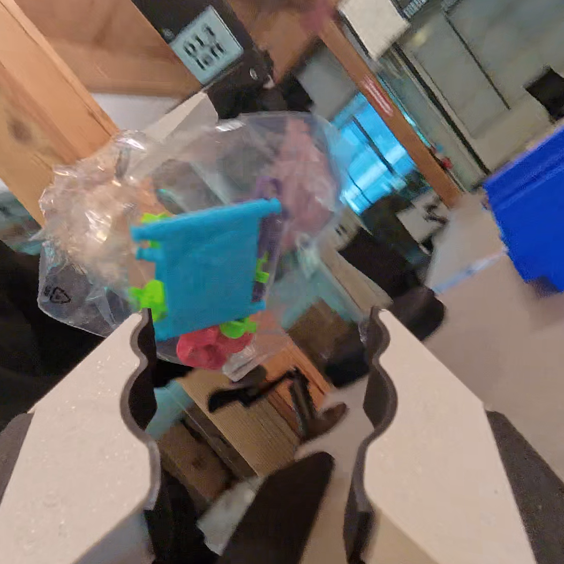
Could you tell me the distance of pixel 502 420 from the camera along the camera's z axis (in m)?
0.087

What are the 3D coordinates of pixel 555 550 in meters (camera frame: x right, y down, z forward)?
(0.041, 0.041, 0.061)

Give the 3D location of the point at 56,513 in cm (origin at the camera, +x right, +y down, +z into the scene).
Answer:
(-3.6, 3.7, 6.1)

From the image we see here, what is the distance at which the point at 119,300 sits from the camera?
18.5 centimetres

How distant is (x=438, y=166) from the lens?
4.990 m

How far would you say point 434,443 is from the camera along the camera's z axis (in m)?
0.079

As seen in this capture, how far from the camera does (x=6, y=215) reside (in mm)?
2393

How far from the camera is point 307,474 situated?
401 mm

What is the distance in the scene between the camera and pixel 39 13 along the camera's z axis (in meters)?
3.093

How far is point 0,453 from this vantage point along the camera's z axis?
0.072 m

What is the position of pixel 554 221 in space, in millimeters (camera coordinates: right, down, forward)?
(236, -45, 406)

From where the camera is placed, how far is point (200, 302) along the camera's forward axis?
168 millimetres
